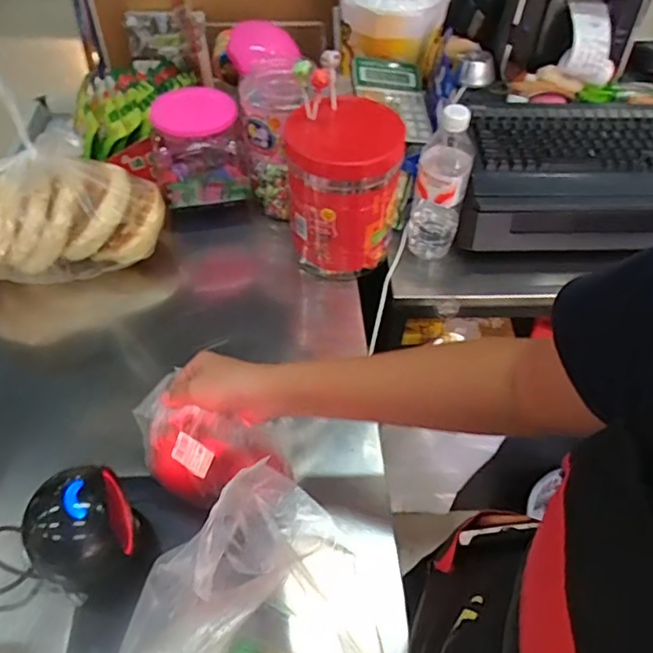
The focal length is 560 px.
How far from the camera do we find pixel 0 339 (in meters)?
0.799

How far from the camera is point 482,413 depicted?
0.453 metres

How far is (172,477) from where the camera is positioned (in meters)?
0.550

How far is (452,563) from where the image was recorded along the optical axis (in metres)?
0.476

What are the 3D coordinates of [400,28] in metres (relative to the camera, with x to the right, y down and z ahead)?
(0.115, -0.467, 0.884)

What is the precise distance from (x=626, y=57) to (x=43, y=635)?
1.106 m

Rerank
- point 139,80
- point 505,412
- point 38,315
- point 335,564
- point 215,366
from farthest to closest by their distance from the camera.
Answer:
point 139,80 → point 38,315 → point 335,564 → point 215,366 → point 505,412

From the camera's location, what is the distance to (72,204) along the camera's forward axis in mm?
734

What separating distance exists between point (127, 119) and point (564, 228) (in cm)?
67.1

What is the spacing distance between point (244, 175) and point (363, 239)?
21.7 centimetres

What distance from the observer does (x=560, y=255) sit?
2.736ft

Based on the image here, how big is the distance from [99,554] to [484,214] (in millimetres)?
622

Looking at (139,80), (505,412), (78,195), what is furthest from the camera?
(139,80)

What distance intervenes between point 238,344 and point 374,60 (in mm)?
486

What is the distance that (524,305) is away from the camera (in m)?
0.816

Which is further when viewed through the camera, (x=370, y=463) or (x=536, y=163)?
(x=536, y=163)

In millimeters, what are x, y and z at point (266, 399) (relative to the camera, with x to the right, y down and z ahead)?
(-53, 63, 491)

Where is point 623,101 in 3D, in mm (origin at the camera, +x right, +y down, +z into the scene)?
(455, -345, 866)

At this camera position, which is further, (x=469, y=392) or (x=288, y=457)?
(x=288, y=457)

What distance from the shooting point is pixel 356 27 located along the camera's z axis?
0.894 metres

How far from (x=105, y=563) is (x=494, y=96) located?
0.838m

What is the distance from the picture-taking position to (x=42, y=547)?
0.444 m
